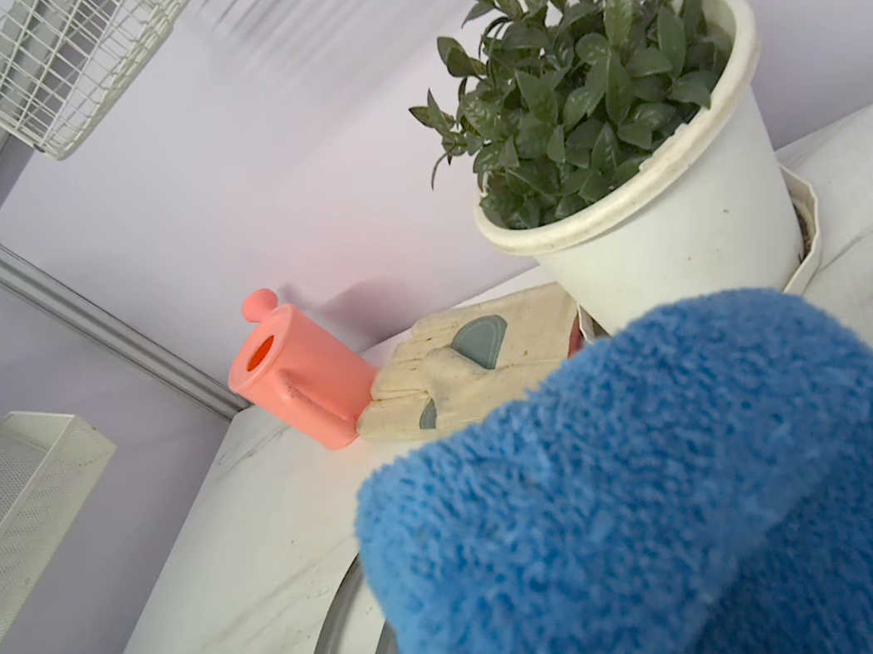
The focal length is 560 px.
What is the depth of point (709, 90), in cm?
24.4
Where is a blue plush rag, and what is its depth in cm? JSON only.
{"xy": [659, 561], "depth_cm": 6.0}
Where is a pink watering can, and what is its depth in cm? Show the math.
Position in the image: (298, 374)
Endpoints: (248, 338), (364, 408)
Span in pixels = √((364 - 248)² + (408 - 338)²) = 135 px
Real span ≈ 12.8 cm
Distance = focal length × real span / span in pixels = 560 × 12.8 / 135 = 53.1 cm
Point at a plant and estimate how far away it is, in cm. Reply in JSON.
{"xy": [599, 65], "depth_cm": 24.7}
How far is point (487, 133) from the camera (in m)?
0.28
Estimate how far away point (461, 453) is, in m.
0.07
